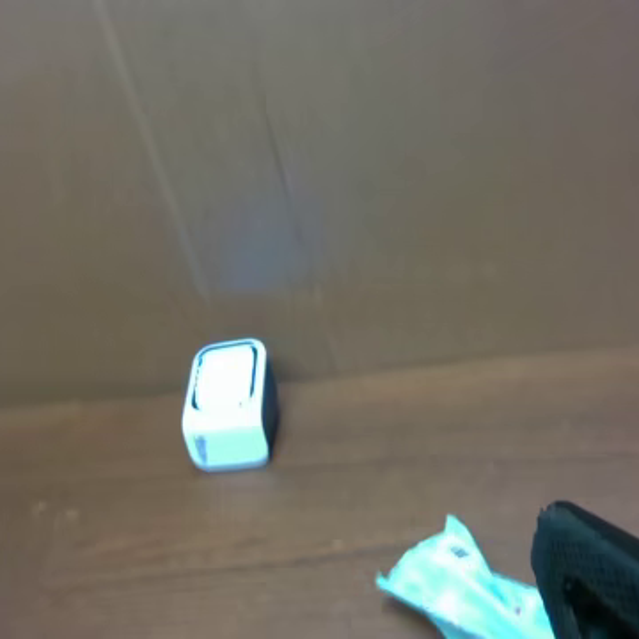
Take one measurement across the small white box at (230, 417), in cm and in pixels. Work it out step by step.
True size ≈ 14.2 cm
Endpoints: (225, 344), (234, 470)
Apparent size = √((234 − 225)² + (470 − 344)²) = 126 px
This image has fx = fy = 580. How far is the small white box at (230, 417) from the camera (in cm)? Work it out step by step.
Distance from the camera = focal length × true size / apparent size = 580 × 14.2 / 126 = 65.4 cm
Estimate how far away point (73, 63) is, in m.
0.623
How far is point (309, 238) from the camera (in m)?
0.651
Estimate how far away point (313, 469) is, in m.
0.580
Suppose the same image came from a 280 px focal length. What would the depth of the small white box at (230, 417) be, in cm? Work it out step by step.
Distance from the camera = focal length × true size / apparent size = 280 × 14.2 / 126 = 31.6 cm
